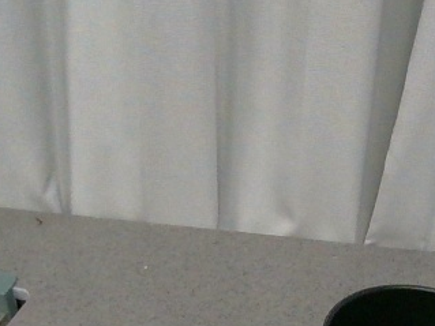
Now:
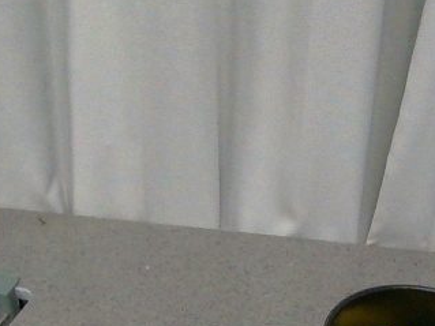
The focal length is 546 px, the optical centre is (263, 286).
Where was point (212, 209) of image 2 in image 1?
[210, 209]
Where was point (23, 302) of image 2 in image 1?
[21, 302]
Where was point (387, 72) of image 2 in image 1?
[386, 72]
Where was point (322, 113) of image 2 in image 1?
[320, 113]
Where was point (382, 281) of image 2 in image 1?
[381, 281]
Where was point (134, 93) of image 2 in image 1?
[132, 92]
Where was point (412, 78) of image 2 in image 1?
[411, 77]
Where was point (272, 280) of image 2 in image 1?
[270, 280]
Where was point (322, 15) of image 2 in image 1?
[320, 14]
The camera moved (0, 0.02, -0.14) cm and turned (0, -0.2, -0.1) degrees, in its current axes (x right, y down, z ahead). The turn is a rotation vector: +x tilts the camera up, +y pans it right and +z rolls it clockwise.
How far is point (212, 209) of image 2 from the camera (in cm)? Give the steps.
Same point in image 1: (210, 209)
Lens distortion: small
Without the rotation = (210, 209) rotated by (0, 0.2, 0.1) degrees = (212, 209)
Shift in x = 212 − 212 = 0 px, too small to triangulate
Estimated depth ≈ 72.1 cm
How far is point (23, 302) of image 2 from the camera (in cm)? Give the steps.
Same point in image 1: (21, 302)
Lens distortion: small
Without the rotation = (21, 302) rotated by (0, 0.2, 0.1) degrees = (23, 302)
Shift in x = 23 − 23 = 0 px, too small to triangulate
Estimated depth ≈ 61.4 cm
